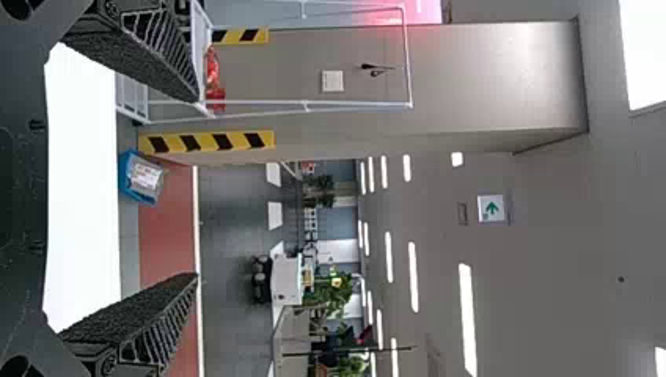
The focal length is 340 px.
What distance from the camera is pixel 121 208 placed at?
1803 mm

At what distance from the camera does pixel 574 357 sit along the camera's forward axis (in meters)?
2.284

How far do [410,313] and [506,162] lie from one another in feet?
14.722

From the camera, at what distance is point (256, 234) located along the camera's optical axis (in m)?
5.352

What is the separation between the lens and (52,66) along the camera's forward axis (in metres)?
0.351

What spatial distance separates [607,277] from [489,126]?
112.1 centimetres

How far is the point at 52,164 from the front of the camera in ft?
1.139

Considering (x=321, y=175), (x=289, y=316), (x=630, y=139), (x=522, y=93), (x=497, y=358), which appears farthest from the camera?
(x=321, y=175)

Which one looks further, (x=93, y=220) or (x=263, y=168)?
(x=263, y=168)

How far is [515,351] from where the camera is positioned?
2.989 meters

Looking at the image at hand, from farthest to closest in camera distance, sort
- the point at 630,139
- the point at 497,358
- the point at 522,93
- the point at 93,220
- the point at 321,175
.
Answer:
the point at 321,175 > the point at 497,358 > the point at 522,93 > the point at 630,139 > the point at 93,220

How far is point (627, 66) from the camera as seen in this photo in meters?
1.755

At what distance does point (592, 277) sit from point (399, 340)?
6.233m

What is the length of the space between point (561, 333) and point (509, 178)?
1.256 metres

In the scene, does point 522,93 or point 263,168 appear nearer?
point 522,93

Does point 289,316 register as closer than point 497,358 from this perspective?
No

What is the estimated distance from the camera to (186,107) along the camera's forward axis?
1987 millimetres

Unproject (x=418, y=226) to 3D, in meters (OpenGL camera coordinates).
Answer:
(1.476, -0.692, -5.888)

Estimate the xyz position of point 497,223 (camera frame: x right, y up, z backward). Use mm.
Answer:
(1558, -351, -3221)

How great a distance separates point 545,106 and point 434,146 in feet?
2.379

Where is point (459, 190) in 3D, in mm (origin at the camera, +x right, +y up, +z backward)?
(1517, -46, -4084)

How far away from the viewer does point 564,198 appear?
90.44 inches

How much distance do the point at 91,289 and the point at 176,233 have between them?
225.0 cm
